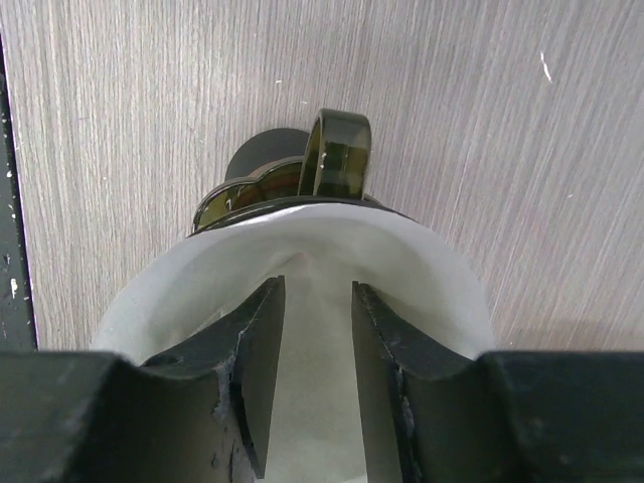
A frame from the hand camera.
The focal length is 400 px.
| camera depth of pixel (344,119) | 0.107 m |
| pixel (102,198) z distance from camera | 0.289 m |
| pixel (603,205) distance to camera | 0.349 m |
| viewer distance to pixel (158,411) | 0.045 m |
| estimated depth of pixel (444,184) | 0.321 m |
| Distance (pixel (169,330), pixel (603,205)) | 0.384 m |
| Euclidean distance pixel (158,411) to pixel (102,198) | 0.288 m |
